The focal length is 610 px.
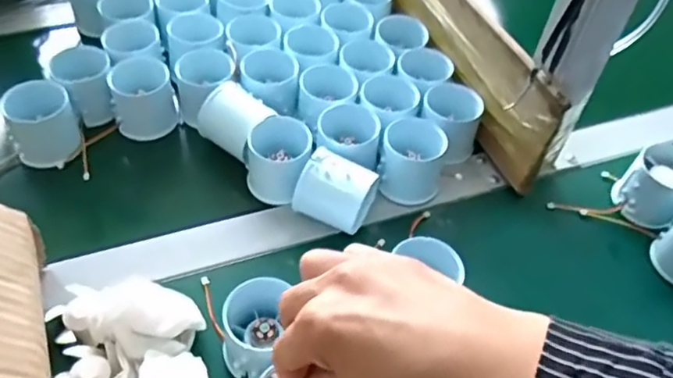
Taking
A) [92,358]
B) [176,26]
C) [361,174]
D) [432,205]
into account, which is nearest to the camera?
[92,358]

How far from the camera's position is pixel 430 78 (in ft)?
1.902

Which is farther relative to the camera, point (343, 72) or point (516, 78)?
point (343, 72)

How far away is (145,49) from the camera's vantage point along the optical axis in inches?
22.34

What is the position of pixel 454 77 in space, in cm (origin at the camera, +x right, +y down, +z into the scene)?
(11.2, -10.6, 57.7)

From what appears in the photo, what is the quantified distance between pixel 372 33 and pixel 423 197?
0.188 m

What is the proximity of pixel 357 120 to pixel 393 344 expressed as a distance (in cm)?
29.2

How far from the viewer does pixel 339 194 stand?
0.464 metres

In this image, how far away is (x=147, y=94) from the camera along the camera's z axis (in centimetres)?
54.2

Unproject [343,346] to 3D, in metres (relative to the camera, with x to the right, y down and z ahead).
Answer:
(0.003, 0.071, 0.276)

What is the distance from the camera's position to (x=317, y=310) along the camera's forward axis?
0.283 meters

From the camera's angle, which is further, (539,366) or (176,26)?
(176,26)

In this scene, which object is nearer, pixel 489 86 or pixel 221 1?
pixel 489 86

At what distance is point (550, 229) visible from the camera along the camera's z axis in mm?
534

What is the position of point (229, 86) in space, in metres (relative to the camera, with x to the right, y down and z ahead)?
(-0.092, -0.088, 0.523)

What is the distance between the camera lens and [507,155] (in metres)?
0.529

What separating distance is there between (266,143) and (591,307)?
312 mm

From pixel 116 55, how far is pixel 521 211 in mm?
392

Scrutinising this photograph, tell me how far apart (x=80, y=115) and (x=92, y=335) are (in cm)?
23.0

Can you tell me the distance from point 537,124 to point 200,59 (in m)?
0.303

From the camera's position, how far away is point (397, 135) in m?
0.520

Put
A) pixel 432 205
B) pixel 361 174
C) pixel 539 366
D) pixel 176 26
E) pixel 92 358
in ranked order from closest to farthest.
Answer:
pixel 539 366 < pixel 92 358 < pixel 361 174 < pixel 432 205 < pixel 176 26

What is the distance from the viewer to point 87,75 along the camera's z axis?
0.549m
